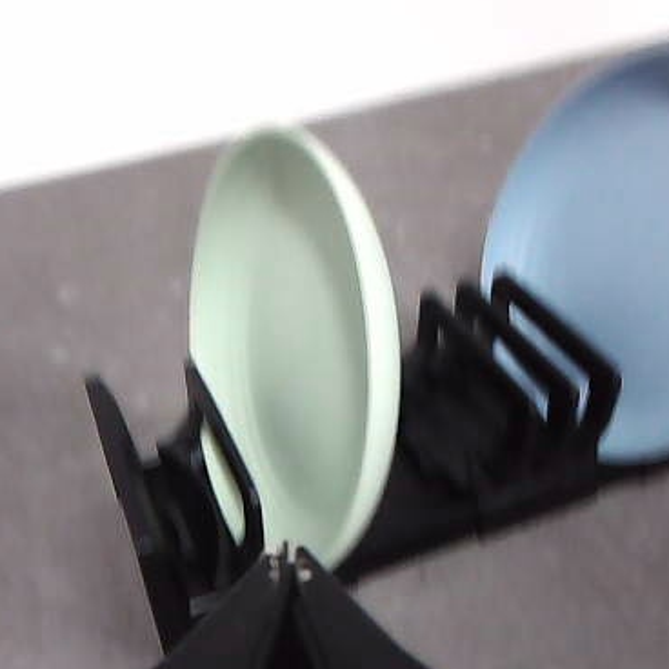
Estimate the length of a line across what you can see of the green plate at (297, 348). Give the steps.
Real size ~ 18.3 cm
Edge pixels: (294, 129), (294, 542)
Size in the image = 542 - 129 = 413 px
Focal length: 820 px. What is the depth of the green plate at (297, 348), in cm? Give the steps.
Distance = focal length * real size / size in the image = 820 * 18.3 / 413 = 36.3 cm
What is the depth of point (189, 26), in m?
0.719
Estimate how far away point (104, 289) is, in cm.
61.6
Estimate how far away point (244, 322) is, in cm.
43.7
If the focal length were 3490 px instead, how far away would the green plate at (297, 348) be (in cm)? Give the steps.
Distance = focal length * real size / size in the image = 3490 * 18.3 / 413 = 154.6 cm
